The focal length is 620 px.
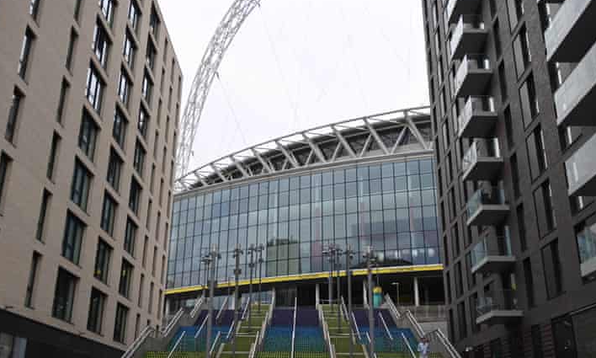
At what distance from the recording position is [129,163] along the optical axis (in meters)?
40.3

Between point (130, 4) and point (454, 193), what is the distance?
25293 millimetres

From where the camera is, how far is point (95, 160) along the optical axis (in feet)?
114

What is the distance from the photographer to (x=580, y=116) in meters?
22.5

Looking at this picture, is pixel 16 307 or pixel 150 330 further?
pixel 150 330

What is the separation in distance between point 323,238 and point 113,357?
38.2 metres

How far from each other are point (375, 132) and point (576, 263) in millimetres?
56061

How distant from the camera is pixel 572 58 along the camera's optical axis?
24247 mm

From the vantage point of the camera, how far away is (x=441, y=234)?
45.6m

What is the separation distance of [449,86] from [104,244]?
2504 cm

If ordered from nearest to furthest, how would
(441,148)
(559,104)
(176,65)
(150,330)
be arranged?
(559,104)
(150,330)
(441,148)
(176,65)

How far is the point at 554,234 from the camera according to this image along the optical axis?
84.6 ft

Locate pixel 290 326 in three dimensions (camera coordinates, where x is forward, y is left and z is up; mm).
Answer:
(45221, 518, -10641)

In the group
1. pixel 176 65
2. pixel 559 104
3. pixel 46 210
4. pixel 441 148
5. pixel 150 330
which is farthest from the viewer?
pixel 176 65

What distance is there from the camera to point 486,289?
34764 mm

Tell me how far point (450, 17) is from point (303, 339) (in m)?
21.8

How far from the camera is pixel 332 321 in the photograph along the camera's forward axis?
46587 mm

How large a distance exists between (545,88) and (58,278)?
2393 cm

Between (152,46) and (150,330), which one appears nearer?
(150,330)

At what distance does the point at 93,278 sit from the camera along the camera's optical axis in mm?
33656

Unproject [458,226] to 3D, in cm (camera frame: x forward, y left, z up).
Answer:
(4089, -1050, -309)

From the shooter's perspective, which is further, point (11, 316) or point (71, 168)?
point (71, 168)

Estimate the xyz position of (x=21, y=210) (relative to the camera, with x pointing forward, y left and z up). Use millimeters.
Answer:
(25578, 11312, -1273)
